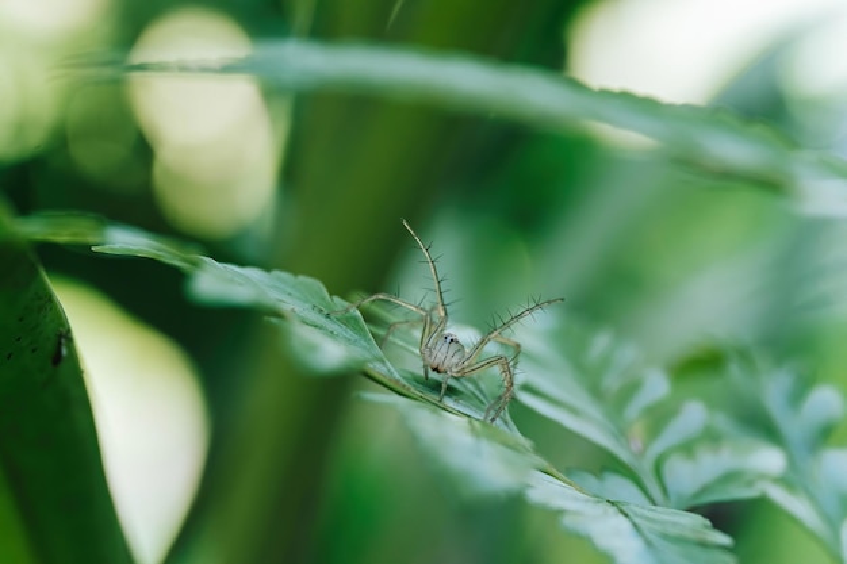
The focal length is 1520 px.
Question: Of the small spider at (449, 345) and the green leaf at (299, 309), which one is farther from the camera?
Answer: The small spider

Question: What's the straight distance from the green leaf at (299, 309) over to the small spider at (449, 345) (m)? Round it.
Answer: 0.03 metres

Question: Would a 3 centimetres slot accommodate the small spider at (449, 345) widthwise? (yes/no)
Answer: Yes

